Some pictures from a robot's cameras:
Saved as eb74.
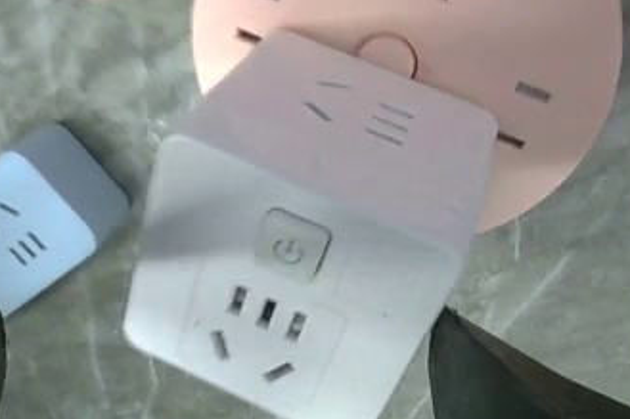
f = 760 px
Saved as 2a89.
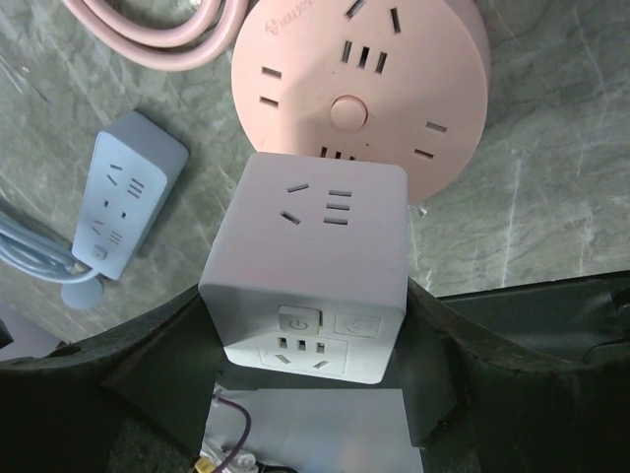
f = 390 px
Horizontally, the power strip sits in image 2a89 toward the left.
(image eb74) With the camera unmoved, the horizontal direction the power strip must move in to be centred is right.
